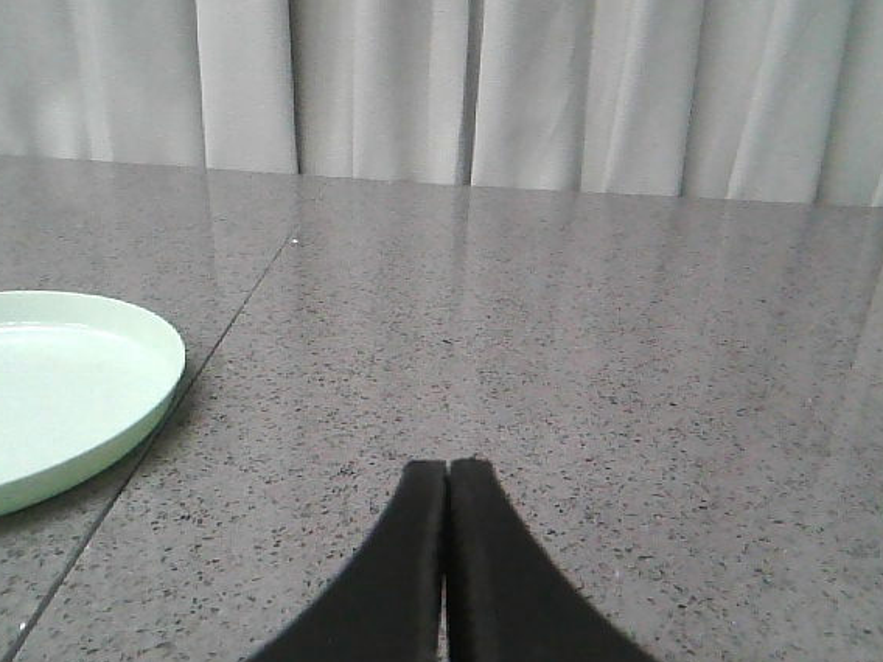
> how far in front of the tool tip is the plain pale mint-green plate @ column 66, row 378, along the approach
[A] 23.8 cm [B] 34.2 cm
A
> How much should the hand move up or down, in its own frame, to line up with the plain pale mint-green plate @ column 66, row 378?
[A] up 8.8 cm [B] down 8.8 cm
B
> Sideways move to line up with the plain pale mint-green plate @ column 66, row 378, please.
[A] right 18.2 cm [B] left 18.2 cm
B
